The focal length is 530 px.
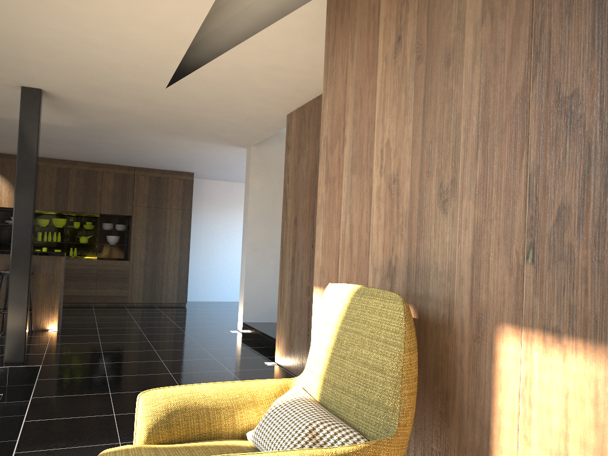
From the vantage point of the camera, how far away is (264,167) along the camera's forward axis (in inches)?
302

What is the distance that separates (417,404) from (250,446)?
0.63 meters

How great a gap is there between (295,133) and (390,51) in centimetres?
324

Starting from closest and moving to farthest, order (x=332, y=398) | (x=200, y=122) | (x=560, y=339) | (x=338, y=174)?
(x=560, y=339), (x=332, y=398), (x=338, y=174), (x=200, y=122)

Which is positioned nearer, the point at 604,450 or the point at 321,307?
the point at 604,450

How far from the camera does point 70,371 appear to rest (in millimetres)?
4880

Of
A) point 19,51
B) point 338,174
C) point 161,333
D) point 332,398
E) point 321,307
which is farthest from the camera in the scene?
point 161,333

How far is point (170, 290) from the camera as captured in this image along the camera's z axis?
34.3ft

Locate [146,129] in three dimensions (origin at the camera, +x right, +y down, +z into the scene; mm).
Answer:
(-2049, -1371, 6843)

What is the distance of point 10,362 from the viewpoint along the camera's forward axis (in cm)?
507

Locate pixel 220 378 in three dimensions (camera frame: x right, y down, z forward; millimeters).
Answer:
(-773, 1328, 4881)

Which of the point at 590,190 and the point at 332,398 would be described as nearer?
the point at 590,190

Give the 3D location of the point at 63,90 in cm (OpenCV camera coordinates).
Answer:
(-238, -144, 522)

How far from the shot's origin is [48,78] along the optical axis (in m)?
4.84

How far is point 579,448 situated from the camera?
133cm

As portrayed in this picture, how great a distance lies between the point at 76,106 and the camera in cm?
583

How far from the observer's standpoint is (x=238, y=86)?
4839mm

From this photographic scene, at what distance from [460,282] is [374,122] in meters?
0.92

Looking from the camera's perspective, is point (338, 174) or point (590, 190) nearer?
point (590, 190)

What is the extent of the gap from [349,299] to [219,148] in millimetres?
6323

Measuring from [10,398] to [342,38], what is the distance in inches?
161

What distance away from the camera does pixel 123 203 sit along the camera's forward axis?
10.1 meters

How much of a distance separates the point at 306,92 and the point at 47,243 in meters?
7.20
